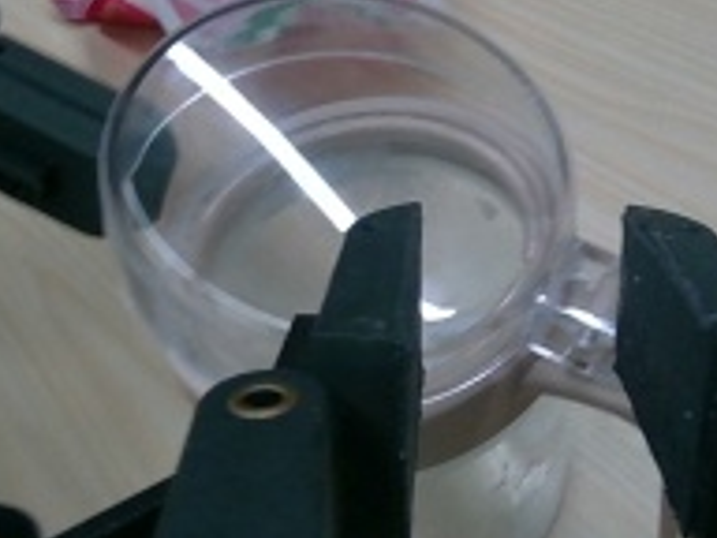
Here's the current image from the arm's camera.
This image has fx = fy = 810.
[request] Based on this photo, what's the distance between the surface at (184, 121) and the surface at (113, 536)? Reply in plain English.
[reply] The actual distance between the surface at (184, 121) and the surface at (113, 536) is close to 9.4 cm.
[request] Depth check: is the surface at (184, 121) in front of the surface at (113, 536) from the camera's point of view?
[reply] no
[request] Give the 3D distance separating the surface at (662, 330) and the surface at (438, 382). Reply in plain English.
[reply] The Euclidean distance from the surface at (662, 330) to the surface at (438, 382) measures 4.9 cm.
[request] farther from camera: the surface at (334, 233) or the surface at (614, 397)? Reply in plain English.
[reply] Comparing the surface at (614, 397) and the surface at (334, 233), the more distant object is the surface at (334, 233).
